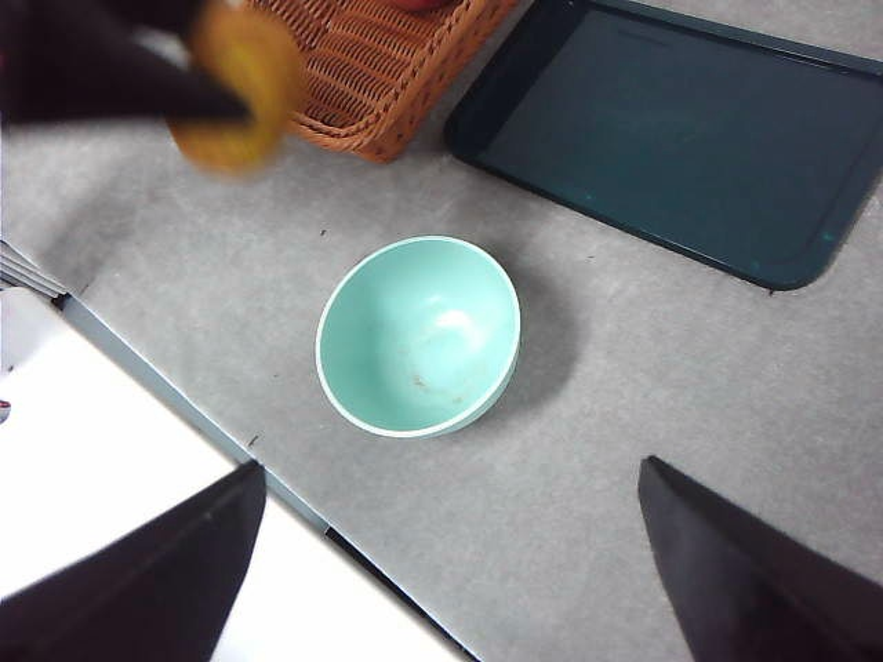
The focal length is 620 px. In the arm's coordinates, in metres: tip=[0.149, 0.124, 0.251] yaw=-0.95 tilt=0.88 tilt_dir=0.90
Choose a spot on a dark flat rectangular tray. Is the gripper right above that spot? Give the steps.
Dark flat rectangular tray: at (676, 131)
Spot straight below the gripper: (597, 580)
Gap right in the image ≈ 0.079 m
Gap up in the image ≈ 0.267 m
Image right, in the arm's axes = (cos(yaw), sin(yaw)) = (cos(-0.95), sin(-0.95)) = (0.582, -0.813)
Image up, in the arm's axes = (-sin(yaw), cos(yaw)) = (0.813, 0.582)
Move = gap right · image right + gap up · image up = 0.079 · (0.582, -0.813) + 0.267 · (0.813, 0.582) = (0.263, 0.091) m
New position = tip + move = (0.149, 0.124) + (0.263, 0.091) = (0.412, 0.215) m
Length of the move = √(0.263² + 0.091²) = 0.278 m
Lined up (within 0.02 m)? 0.278 ≥ 0.02, so no
